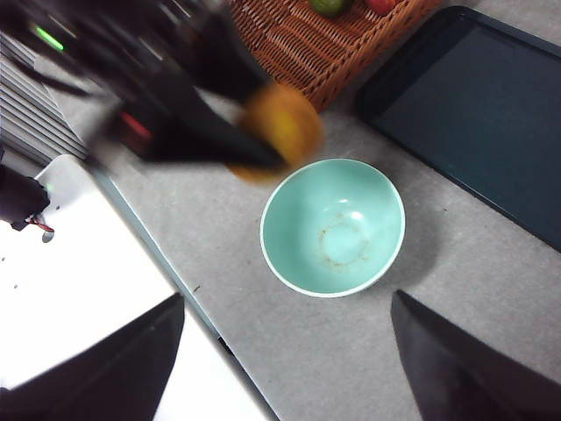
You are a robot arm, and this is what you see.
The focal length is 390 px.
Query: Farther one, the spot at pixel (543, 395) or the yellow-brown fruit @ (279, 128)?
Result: The yellow-brown fruit @ (279, 128)
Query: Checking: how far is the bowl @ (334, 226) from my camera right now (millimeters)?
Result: 377 millimeters
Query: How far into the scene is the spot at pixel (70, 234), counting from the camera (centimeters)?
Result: 48.2 centimeters
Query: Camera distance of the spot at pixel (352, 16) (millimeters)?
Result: 454 millimeters
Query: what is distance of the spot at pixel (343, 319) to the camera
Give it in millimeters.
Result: 344 millimeters
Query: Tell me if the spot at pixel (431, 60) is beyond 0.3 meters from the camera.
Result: Yes
